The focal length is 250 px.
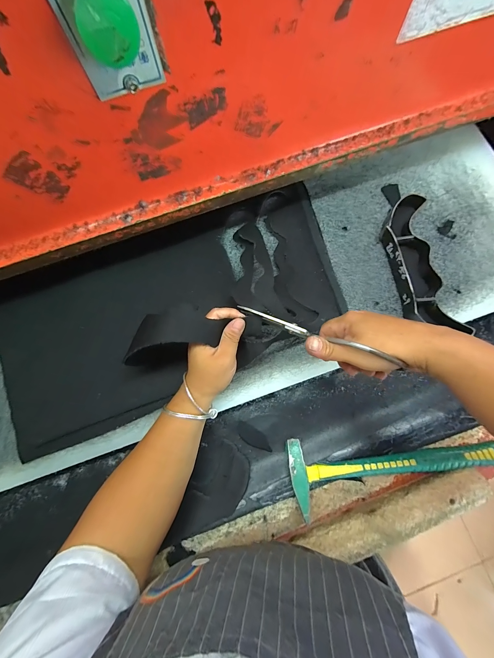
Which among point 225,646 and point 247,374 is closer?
point 225,646

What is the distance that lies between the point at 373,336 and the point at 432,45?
1.106ft

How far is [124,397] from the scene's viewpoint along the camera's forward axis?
38.6 cm

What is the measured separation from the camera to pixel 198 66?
0.744 feet

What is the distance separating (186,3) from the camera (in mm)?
189

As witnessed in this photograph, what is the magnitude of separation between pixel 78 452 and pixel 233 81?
48.9 centimetres

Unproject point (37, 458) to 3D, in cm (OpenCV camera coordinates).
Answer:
(-29.4, 18.2, 35.5)

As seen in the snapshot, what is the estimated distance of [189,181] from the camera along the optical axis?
33.7 centimetres

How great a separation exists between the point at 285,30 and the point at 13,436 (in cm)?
57.6

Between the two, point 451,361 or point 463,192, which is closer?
point 451,361

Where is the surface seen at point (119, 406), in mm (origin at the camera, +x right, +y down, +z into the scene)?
(-192, 118, 382)

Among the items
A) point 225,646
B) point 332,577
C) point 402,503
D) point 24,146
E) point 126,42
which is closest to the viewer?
point 225,646

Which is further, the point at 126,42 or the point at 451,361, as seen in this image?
the point at 451,361

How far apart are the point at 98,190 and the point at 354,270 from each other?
383 mm

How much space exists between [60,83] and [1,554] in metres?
0.585

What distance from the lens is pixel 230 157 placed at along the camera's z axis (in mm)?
326

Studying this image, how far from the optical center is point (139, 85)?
0.729ft

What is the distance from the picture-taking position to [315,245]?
40.9 centimetres

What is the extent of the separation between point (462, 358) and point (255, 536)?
0.346 m

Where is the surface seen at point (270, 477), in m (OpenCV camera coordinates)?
(0.034, 0.219, 0.373)

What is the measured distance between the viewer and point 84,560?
0.791ft

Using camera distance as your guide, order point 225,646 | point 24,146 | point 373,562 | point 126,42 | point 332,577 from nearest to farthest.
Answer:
point 225,646, point 126,42, point 332,577, point 24,146, point 373,562

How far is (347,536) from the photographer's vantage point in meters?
0.325
